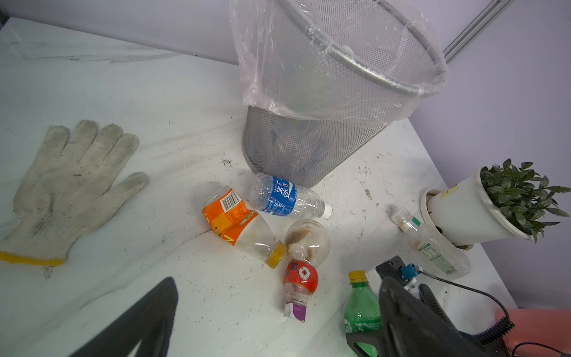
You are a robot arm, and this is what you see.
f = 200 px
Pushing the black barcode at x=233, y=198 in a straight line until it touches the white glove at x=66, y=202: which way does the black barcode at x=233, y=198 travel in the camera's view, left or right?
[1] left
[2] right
1
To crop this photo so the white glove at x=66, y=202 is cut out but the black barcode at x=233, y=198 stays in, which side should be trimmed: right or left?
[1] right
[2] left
2
